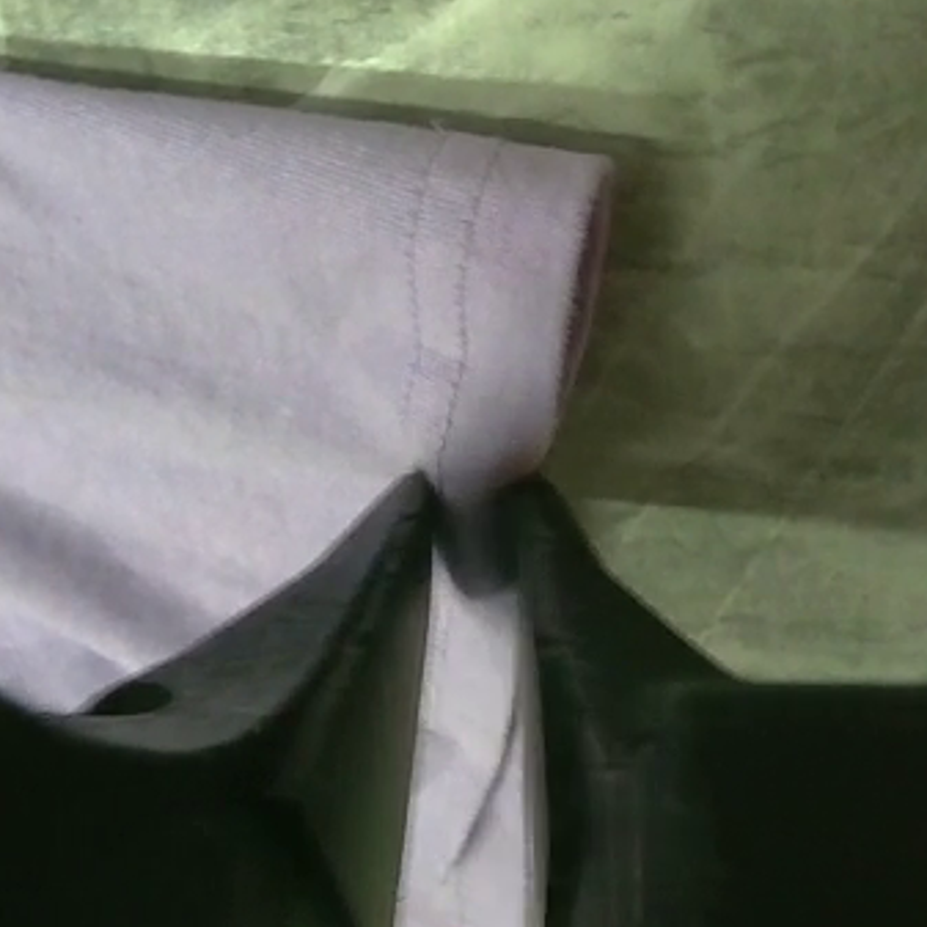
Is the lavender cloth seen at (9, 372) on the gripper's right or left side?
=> left
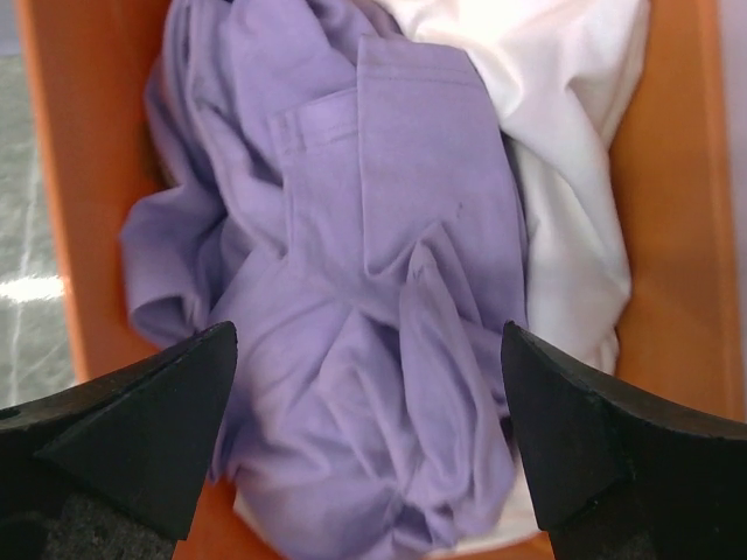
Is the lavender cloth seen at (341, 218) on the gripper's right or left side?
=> left
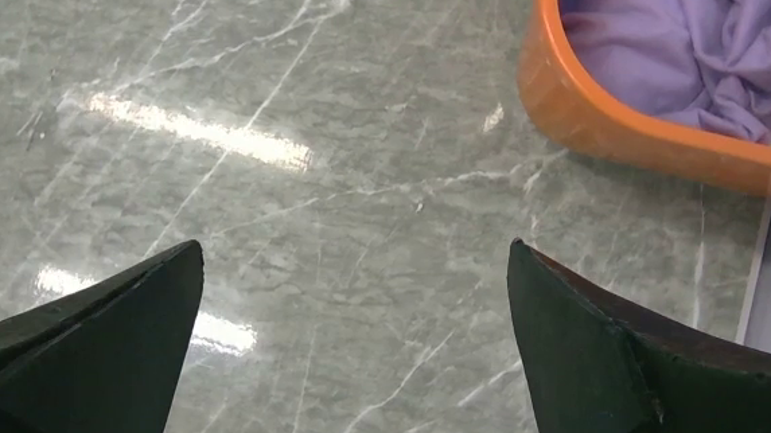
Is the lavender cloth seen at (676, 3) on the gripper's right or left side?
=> right
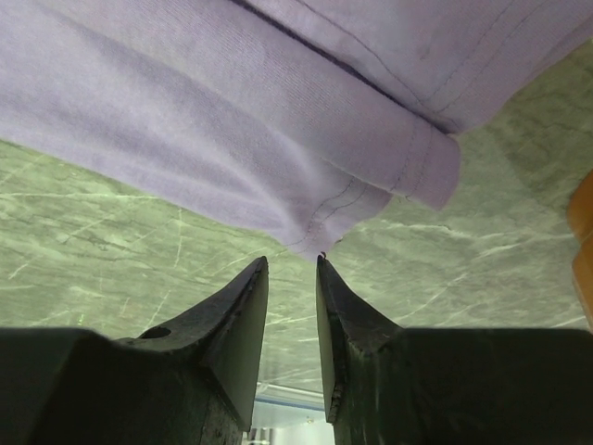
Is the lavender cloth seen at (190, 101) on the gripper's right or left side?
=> left
